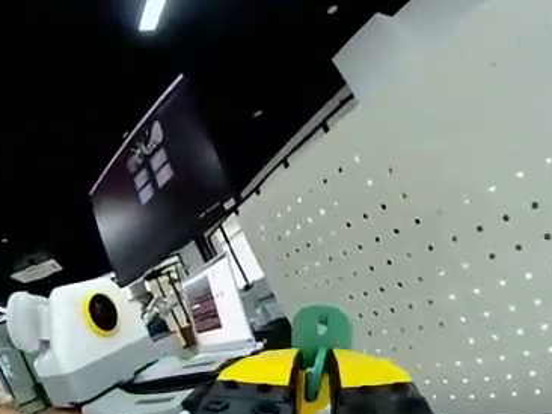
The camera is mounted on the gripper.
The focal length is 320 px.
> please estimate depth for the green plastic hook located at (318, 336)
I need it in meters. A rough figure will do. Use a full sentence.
The distance from the camera to the green plastic hook located at (318, 336) is 0.12 m.
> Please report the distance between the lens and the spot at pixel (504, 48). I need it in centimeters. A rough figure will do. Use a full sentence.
The camera is separated from the spot at pixel (504, 48) by 16 cm.
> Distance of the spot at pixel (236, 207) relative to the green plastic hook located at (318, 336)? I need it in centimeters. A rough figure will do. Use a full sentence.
The distance separating the green plastic hook located at (318, 336) and the spot at pixel (236, 207) is roughly 55 cm.
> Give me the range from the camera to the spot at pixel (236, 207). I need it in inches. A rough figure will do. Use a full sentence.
Looking through the camera, the spot at pixel (236, 207) is about 26 in away.
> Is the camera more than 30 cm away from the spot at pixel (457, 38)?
No
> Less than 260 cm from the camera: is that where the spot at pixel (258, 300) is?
No
